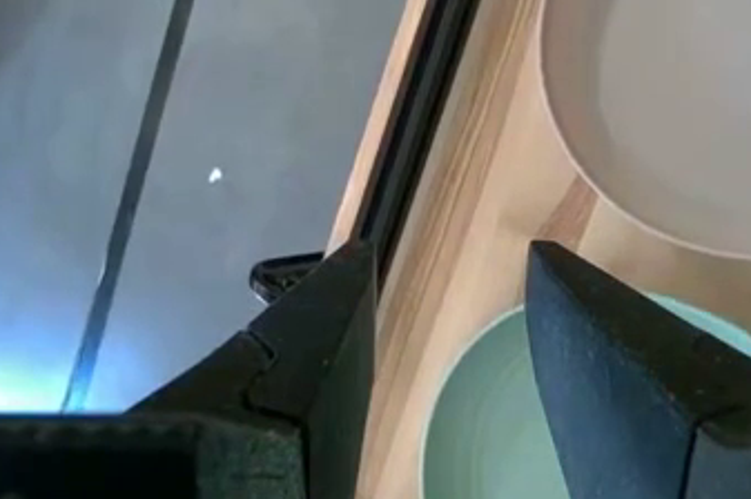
Which way is the mint green plate @ 495,491 from the hand, and how far along each of the hand's axes? Use a full sentence.
Getting the fingertips onto the mint green plate @ 495,491 requires moving 3.9 centimetres to the right, 22.4 centimetres down and 17.9 centimetres forward.
